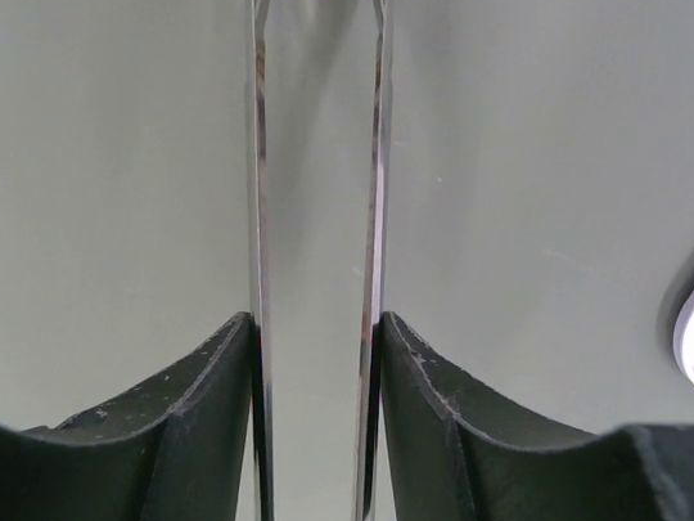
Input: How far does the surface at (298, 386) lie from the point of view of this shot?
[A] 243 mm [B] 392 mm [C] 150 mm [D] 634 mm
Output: A
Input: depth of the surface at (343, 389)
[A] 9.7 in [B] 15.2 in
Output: A
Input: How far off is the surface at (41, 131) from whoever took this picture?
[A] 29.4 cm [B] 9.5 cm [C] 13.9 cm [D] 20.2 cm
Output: D
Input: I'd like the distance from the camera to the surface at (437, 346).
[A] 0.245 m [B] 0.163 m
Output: A
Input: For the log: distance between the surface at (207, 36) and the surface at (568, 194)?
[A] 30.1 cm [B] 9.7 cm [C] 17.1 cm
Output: C
